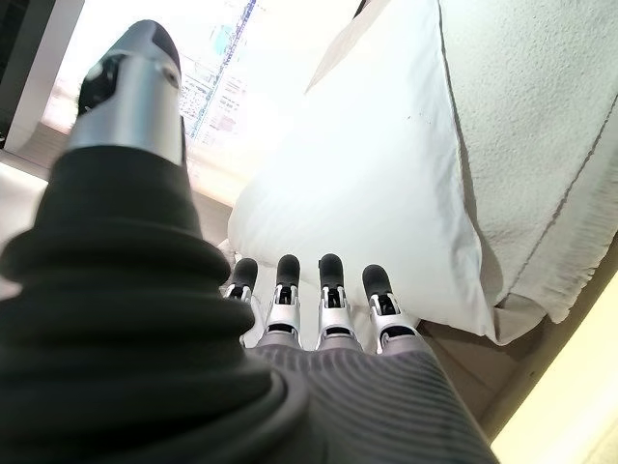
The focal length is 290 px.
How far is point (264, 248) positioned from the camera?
0.968m

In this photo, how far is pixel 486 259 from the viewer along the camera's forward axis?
42.3 centimetres

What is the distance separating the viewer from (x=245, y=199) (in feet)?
4.195
